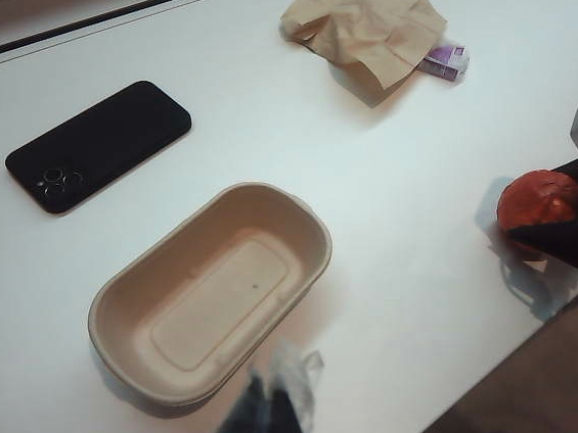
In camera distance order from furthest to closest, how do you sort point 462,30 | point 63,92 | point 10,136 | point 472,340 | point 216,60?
point 462,30
point 216,60
point 63,92
point 10,136
point 472,340

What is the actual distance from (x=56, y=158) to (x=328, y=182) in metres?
0.259

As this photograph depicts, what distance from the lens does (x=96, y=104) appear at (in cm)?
48.6

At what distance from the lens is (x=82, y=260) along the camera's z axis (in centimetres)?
40.8

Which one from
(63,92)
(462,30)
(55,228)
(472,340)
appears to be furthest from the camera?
(462,30)

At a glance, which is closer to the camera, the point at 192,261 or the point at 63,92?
the point at 192,261

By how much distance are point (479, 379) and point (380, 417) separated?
8.9 centimetres

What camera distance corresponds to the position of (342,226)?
1.449ft

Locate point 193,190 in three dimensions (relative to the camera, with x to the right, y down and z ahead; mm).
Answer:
(-92, -25, 452)

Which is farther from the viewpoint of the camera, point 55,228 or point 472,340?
point 55,228

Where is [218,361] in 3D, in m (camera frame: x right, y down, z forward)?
(-0.055, 0.113, 0.368)

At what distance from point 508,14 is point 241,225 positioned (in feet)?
1.662

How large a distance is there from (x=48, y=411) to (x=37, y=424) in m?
0.011

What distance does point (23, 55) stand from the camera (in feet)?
1.738

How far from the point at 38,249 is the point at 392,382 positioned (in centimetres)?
31.7

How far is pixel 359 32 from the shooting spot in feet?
1.851

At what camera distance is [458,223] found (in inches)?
17.81

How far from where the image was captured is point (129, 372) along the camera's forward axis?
0.330m

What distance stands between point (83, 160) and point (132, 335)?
0.593 ft

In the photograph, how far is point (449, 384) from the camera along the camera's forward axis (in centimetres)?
37.1

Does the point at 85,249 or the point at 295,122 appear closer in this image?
the point at 85,249

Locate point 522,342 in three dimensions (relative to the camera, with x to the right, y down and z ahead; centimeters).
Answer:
(20.0, 10.8, 39.2)

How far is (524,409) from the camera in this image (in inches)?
42.26
